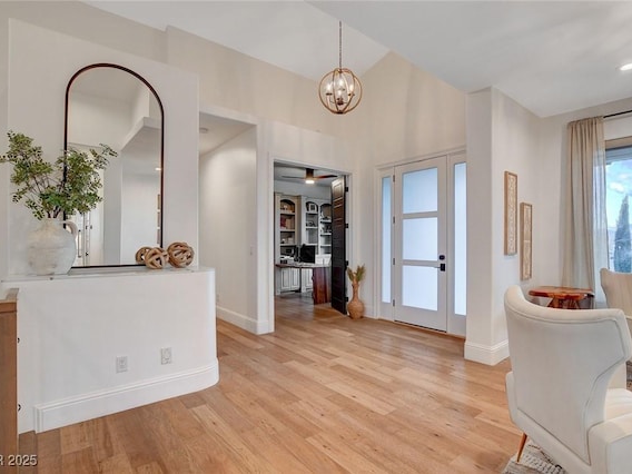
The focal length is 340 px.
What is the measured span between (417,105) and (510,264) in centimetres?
260

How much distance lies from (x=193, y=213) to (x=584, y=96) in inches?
171

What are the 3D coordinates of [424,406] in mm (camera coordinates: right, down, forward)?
(818, 1274, 2515)

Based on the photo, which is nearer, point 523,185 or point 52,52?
point 52,52

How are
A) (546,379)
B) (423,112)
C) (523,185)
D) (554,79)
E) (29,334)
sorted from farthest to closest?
1. (423,112)
2. (523,185)
3. (554,79)
4. (29,334)
5. (546,379)

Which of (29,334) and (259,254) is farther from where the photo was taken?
(259,254)

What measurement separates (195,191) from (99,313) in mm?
1346

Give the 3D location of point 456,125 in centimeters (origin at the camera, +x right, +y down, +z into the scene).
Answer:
(184, -145, 434)

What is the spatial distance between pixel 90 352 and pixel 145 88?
2.24m

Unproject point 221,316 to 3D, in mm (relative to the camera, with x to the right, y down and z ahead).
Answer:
(-1478, 1260, 5446)

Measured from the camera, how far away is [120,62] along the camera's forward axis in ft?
9.85

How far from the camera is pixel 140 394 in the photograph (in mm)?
2629

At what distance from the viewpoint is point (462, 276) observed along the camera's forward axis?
431 centimetres

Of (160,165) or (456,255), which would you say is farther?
(456,255)

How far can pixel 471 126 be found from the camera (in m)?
3.57

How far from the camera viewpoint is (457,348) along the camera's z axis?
3.87 m

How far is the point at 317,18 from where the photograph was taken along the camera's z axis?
15.0 feet

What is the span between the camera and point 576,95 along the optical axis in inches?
141

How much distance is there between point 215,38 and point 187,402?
4269 millimetres

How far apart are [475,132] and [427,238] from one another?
5.41 feet

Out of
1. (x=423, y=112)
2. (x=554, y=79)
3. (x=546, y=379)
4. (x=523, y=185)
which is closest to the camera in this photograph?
(x=546, y=379)

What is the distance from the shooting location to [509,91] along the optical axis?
3.53 meters

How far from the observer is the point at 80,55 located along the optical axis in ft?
9.28
